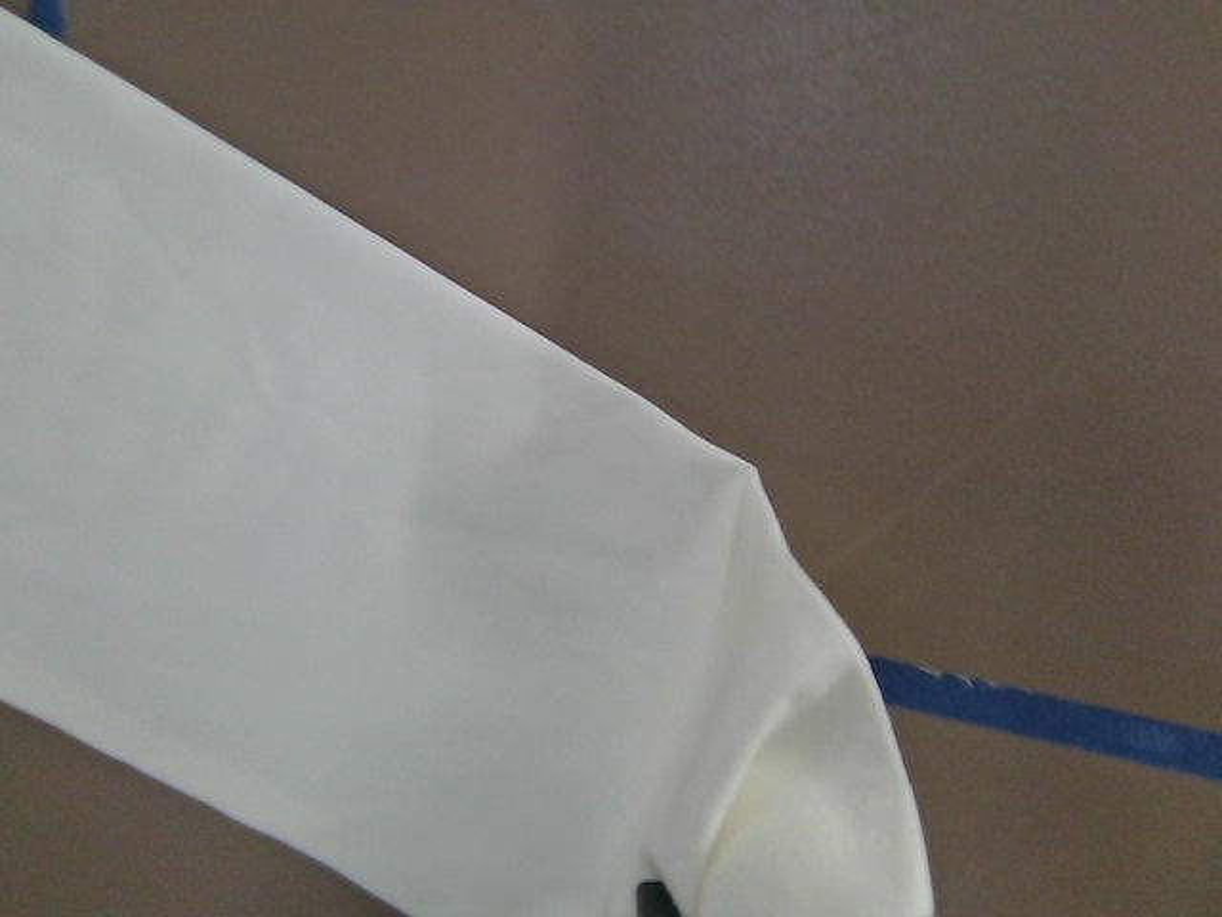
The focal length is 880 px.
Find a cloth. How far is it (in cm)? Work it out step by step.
Location: (358, 564)
Endpoints: (248, 823), (540, 339)
Size in the image = √((540 − 248)² + (823 − 339)²) = 565 px
Actual size ≈ 13.1 cm
Distance = focal length × actual size / size in the image = 880 × 13.1 / 565 = 20.4 cm
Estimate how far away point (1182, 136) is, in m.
0.194
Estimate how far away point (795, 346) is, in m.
0.199
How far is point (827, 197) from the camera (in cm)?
19.9
